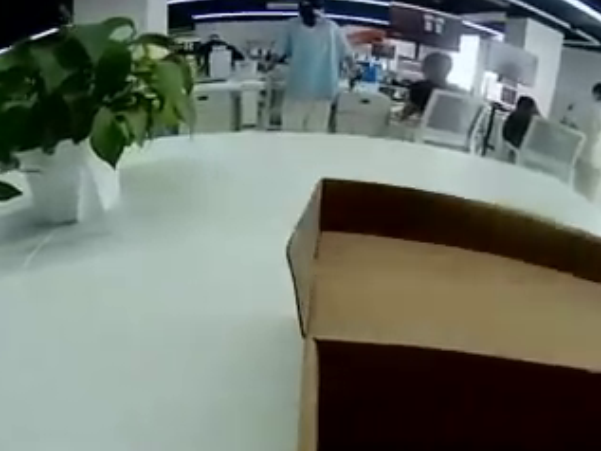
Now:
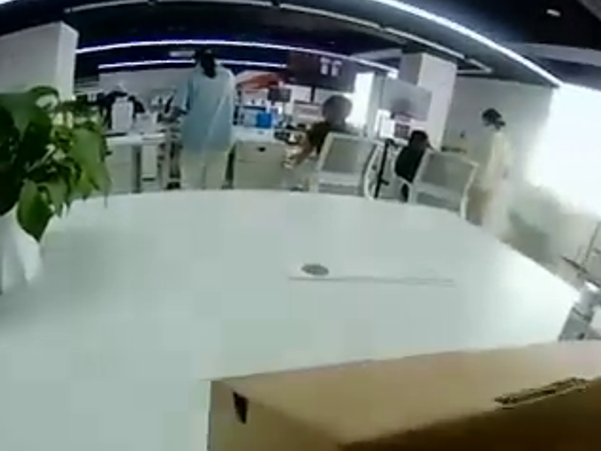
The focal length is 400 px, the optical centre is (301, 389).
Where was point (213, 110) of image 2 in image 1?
[315, 60]
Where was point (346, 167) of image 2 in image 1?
[451, 126]
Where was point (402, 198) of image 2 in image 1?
[509, 161]
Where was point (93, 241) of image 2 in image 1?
[178, 177]
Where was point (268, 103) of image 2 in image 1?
[371, 58]
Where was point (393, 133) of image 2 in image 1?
[500, 97]
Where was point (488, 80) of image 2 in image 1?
[596, 53]
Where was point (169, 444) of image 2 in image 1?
[232, 385]
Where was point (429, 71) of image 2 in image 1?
[535, 36]
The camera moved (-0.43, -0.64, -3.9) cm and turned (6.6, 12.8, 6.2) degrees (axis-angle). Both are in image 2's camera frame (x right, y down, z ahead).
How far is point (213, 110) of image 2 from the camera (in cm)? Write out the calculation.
In image 1: (315, 60)
Lens distortion: too large to triangulate
Estimated depth ≈ 206.0 cm
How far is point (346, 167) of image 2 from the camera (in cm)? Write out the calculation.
In image 1: (451, 126)
Lens distortion: too large to triangulate
Estimated depth ≈ 233.2 cm
